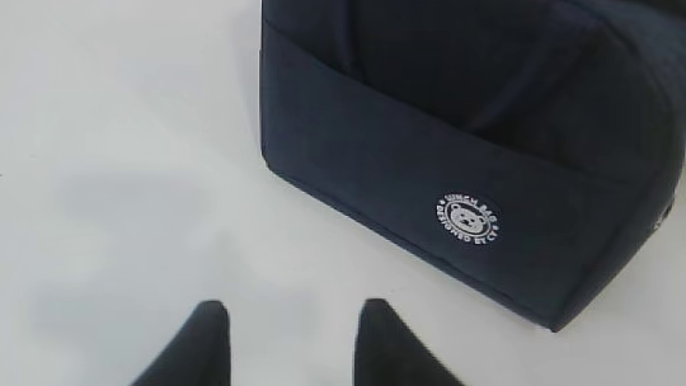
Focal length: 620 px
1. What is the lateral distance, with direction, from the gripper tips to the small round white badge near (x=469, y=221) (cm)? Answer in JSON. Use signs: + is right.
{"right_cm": 9.6}
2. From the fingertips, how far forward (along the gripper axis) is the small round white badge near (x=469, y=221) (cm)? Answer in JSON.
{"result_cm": 19.8}
